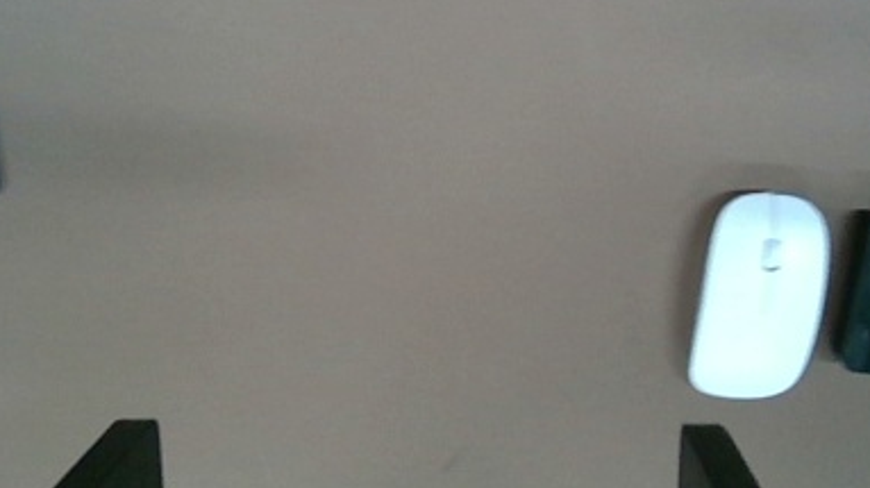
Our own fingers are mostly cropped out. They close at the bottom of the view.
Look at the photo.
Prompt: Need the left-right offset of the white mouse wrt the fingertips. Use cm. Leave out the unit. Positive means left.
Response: -15.1

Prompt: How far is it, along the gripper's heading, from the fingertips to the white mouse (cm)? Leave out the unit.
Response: 25.8

